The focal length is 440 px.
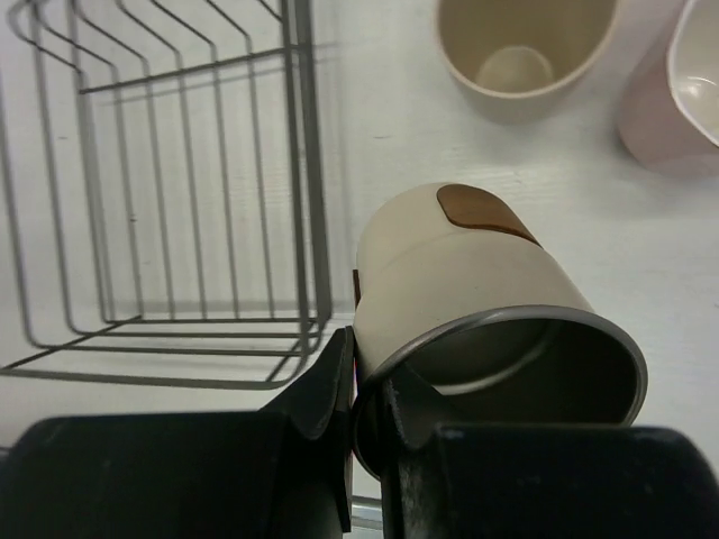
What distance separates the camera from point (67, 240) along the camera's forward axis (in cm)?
40.3

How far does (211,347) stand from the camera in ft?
1.212

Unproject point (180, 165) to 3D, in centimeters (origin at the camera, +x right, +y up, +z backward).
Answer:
(-15.5, 9.2, -36.3)

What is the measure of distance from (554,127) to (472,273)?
0.216 m

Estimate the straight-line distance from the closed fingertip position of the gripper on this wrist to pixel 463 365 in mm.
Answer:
43

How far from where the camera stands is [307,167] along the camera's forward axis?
33.0cm

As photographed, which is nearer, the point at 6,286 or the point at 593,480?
the point at 593,480

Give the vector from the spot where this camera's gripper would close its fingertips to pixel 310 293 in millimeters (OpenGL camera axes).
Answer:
(-43, 5, -190)

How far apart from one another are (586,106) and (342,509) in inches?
11.00

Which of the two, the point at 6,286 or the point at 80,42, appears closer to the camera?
the point at 80,42

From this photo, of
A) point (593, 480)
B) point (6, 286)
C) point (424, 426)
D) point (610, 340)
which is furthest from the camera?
point (6, 286)

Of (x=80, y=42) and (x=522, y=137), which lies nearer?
(x=522, y=137)

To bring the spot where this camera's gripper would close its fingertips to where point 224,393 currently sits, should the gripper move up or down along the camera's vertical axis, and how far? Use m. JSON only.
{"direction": "down", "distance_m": 0.081}

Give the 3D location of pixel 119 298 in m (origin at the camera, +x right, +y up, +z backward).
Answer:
(-0.223, -0.019, -0.392)

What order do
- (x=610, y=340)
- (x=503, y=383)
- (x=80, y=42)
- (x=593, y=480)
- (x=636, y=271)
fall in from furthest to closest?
(x=80, y=42) > (x=636, y=271) > (x=503, y=383) > (x=610, y=340) > (x=593, y=480)

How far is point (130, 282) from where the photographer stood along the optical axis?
38.7cm

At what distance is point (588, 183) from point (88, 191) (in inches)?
16.02

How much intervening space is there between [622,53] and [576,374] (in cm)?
23.0

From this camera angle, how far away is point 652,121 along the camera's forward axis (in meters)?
0.205

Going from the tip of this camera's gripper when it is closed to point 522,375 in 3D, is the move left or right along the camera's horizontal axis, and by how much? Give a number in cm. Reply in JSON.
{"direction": "right", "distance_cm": 5.7}

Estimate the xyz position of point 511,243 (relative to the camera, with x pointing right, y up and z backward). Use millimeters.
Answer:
(40, 9, -125)

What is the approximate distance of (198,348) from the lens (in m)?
0.374

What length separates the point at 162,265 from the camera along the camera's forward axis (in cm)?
37.6

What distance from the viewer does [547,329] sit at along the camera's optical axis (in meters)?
0.154

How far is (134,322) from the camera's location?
1.268ft

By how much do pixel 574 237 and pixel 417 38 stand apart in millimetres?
171

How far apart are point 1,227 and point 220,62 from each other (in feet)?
0.928
